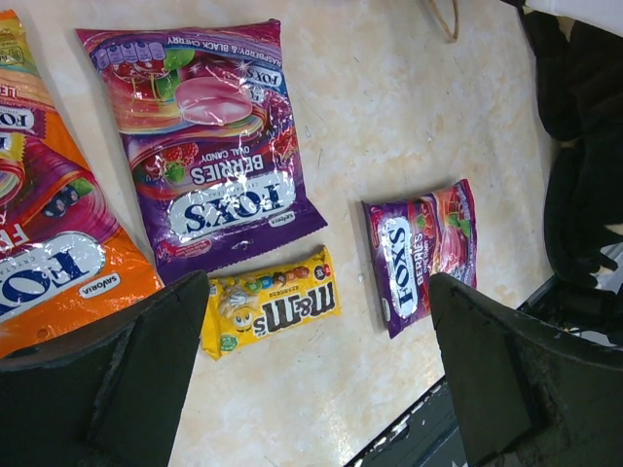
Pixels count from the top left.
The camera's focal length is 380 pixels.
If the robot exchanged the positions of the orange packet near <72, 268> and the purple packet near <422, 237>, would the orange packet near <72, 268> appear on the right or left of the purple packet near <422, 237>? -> Right
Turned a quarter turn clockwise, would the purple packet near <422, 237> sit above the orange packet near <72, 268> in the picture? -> No
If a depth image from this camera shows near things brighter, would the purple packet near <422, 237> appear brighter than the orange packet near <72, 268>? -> No
